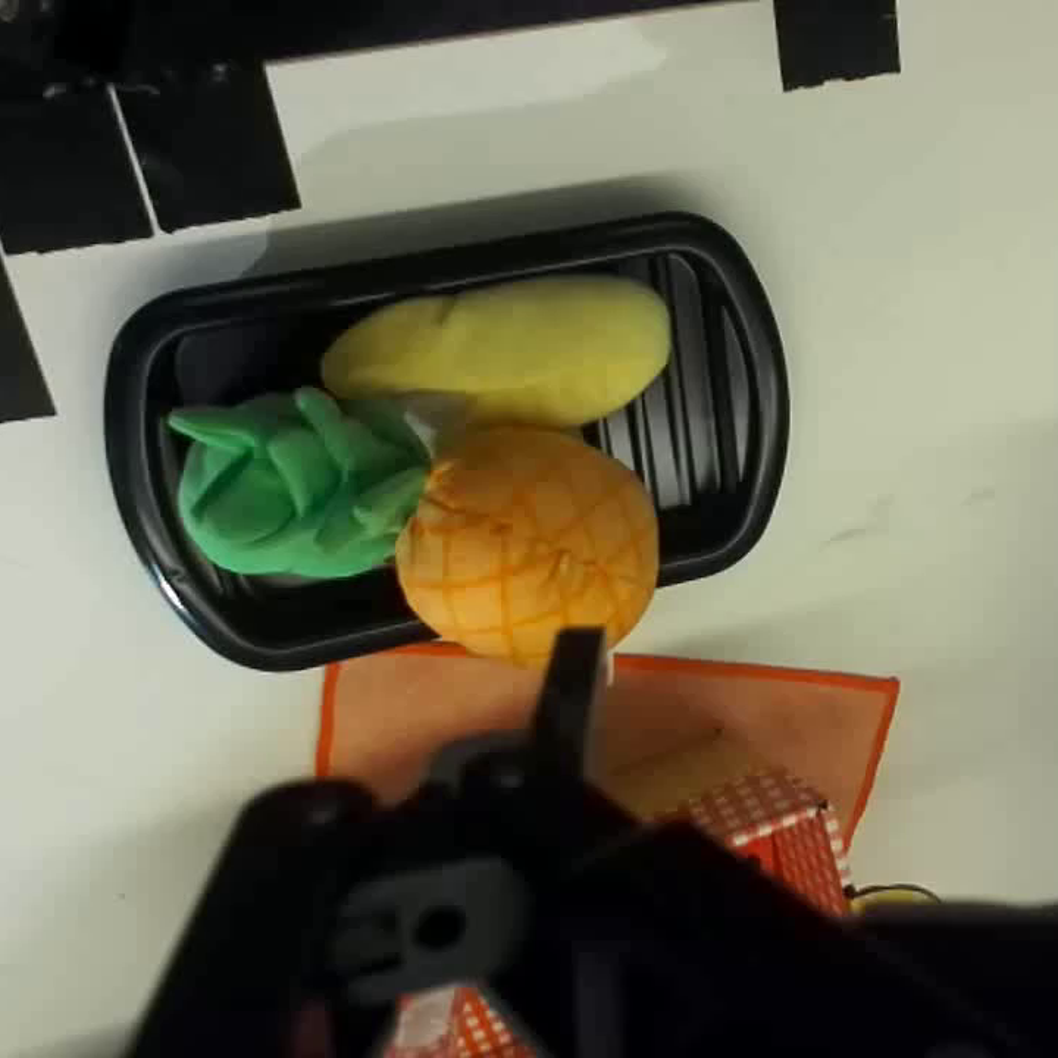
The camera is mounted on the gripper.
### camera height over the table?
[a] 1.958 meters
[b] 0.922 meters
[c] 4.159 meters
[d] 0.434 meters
d

